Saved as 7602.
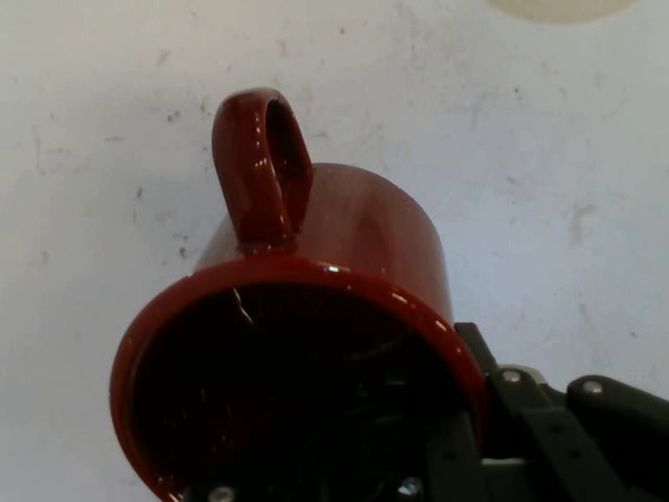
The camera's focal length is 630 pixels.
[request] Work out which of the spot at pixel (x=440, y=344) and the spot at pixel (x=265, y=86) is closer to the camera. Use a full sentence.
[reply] Between the spot at pixel (x=440, y=344) and the spot at pixel (x=265, y=86), the one closer to the camera is the spot at pixel (x=440, y=344).
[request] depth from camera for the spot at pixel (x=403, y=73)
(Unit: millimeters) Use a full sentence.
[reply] The spot at pixel (x=403, y=73) is at a depth of 308 mm.
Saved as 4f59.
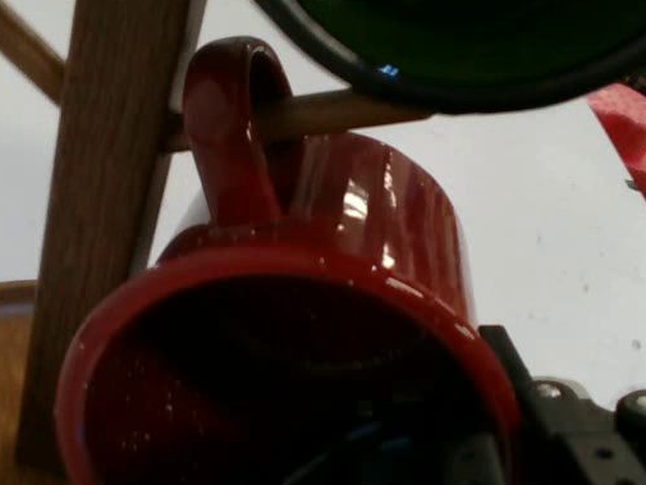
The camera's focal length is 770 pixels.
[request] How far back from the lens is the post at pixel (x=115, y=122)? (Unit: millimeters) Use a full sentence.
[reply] From the lens, the post at pixel (x=115, y=122) is about 174 mm away.
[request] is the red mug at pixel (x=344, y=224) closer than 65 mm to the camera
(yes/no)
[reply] No.
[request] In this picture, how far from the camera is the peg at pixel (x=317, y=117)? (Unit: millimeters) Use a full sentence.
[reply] The peg at pixel (x=317, y=117) sits 171 mm from the camera.
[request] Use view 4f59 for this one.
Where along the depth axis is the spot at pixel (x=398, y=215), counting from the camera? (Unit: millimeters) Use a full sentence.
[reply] Relative to the camera, the spot at pixel (x=398, y=215) sits at a depth of 151 mm.
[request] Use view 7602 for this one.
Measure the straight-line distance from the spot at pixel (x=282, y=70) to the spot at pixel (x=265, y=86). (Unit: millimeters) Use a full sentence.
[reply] The direct distance between the spot at pixel (x=282, y=70) and the spot at pixel (x=265, y=86) works out to 12 mm.
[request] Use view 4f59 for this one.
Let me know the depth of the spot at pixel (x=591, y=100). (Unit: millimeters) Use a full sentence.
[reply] The spot at pixel (x=591, y=100) is at a depth of 892 mm.
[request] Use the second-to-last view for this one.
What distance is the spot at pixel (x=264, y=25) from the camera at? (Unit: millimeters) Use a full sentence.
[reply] The spot at pixel (x=264, y=25) sits 317 mm from the camera.
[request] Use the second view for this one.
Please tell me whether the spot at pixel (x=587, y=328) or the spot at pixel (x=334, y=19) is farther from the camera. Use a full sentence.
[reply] Measured from the camera, the farther of the spot at pixel (x=587, y=328) and the spot at pixel (x=334, y=19) is the spot at pixel (x=587, y=328).
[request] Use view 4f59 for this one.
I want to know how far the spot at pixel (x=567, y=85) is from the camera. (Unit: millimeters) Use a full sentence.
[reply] The distance from the camera to the spot at pixel (x=567, y=85) is 125 mm.
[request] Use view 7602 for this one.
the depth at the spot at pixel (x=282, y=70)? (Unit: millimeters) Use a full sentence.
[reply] Looking through the camera, the spot at pixel (x=282, y=70) is about 312 mm away.
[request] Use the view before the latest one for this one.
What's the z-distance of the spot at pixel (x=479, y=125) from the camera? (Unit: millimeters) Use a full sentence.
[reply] The spot at pixel (x=479, y=125) lies at roughly 299 mm from the camera.
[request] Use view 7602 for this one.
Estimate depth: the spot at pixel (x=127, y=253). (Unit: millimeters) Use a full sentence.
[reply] Seen from the camera, the spot at pixel (x=127, y=253) lies at a depth of 295 mm.
